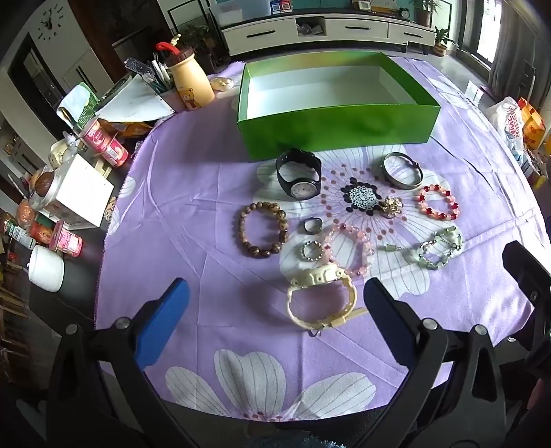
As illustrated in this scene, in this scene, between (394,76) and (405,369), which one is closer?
(405,369)

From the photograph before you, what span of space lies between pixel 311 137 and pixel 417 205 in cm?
16.0

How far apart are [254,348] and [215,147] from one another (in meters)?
0.293

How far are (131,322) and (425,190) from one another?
1.011 feet

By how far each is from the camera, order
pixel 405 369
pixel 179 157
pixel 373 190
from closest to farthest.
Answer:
pixel 405 369
pixel 373 190
pixel 179 157

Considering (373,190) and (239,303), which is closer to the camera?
(239,303)

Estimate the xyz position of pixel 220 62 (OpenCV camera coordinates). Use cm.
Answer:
(-49.7, -141.0, 148.2)

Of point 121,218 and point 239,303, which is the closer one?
point 239,303

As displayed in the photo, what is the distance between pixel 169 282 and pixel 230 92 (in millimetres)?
402

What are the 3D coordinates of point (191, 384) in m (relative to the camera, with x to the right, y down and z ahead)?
(-0.095, 0.186, 0.169)

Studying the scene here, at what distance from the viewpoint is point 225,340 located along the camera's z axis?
0.190m

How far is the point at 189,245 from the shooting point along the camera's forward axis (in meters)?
0.248

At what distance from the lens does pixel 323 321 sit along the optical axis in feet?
0.575

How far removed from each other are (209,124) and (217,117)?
22mm

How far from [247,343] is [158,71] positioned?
55.5cm

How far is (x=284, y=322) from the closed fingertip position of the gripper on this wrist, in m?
0.091

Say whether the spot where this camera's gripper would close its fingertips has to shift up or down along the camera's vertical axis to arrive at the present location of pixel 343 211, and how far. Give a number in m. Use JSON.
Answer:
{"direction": "up", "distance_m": 0.043}

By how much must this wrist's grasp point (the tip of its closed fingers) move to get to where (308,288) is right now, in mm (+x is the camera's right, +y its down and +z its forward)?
(33, 36, 72)

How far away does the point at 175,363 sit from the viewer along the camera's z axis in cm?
18.2

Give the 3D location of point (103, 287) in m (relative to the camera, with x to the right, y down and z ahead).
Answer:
(-0.278, 0.112, 0.243)

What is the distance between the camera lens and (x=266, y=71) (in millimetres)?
338

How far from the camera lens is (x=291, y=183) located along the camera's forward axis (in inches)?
8.99

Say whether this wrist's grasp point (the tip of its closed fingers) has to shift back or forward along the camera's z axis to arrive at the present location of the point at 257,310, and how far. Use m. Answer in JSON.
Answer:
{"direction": "forward", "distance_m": 0.070}

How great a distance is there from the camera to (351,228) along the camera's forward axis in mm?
222

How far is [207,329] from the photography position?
0.650ft

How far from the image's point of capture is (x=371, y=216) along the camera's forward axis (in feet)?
0.737

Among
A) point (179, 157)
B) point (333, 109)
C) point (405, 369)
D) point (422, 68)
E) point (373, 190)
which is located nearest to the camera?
point (405, 369)
